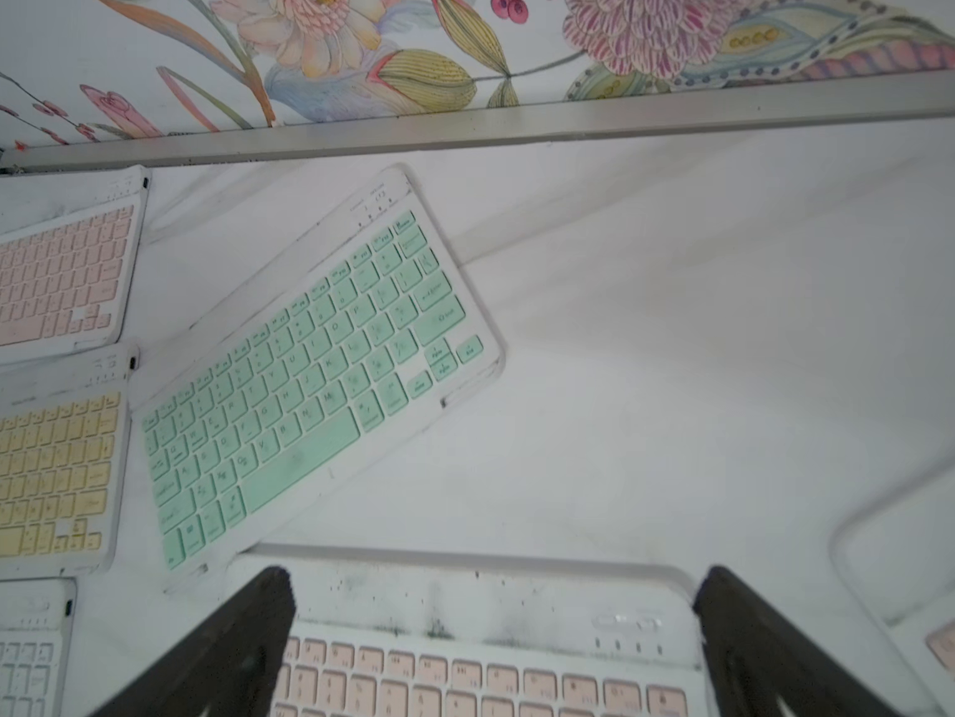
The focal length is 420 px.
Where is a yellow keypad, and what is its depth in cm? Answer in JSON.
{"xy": [17, 474], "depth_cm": 32.1}
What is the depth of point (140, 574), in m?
0.27
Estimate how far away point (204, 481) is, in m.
0.26
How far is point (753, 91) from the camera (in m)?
0.23
